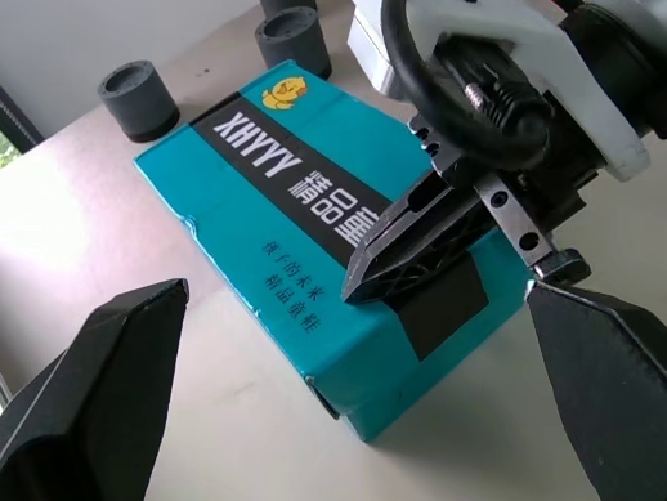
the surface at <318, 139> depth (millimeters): 319
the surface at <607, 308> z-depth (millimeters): 81
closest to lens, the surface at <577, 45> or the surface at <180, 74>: surface at <577, 45>
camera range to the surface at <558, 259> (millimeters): 157
